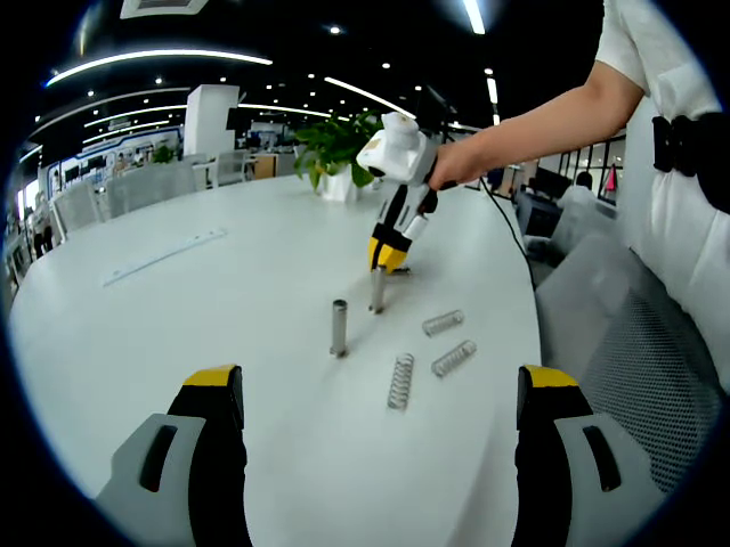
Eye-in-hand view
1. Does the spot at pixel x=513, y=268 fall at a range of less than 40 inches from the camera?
Yes.
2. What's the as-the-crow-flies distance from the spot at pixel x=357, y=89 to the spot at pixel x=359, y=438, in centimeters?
626.7
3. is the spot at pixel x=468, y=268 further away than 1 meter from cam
No.
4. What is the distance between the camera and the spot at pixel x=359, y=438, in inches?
5.6
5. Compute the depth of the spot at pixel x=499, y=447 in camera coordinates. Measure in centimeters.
13.3
